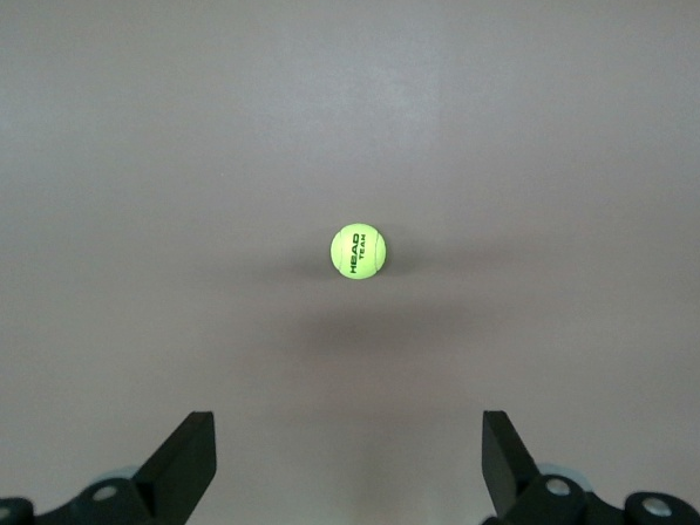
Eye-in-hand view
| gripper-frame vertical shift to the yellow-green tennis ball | up by 3.3 centimetres |
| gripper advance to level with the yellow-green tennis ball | 36.0 centimetres |
